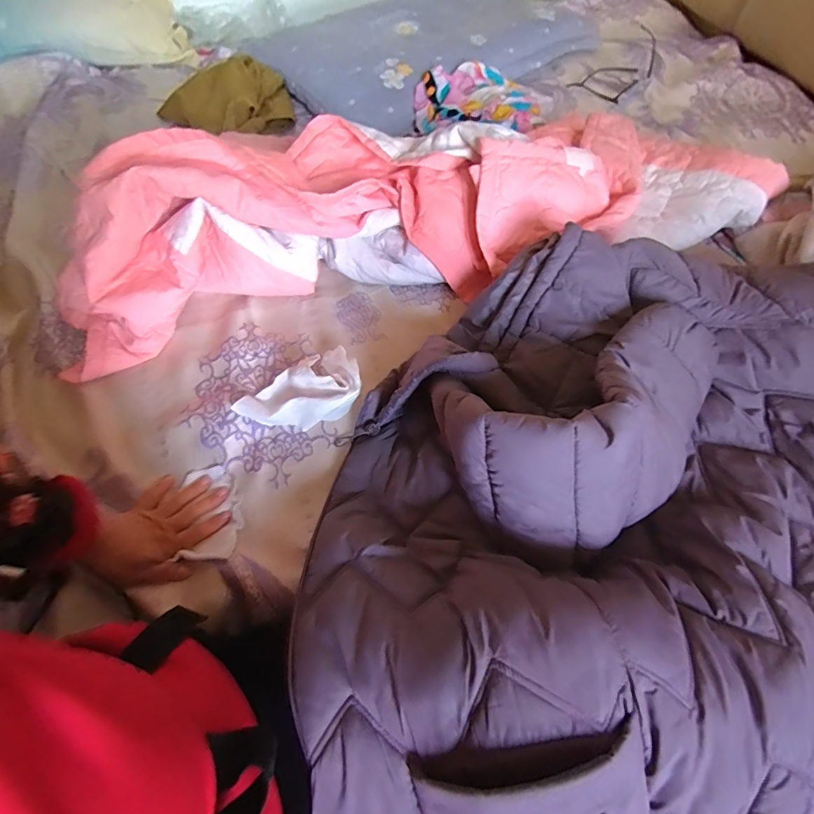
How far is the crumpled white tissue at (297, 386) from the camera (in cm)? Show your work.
Edge pixels: (239, 415), (346, 351)
Real span ≈ 15.6 cm
Span in the image = √((346 − 239)² + (415 − 351)²) = 125 px
Focal length ≈ 440 px
Depth = focal length × real span ÷ span in the image = 440 × 15.6 ÷ 125 = 54.9 cm
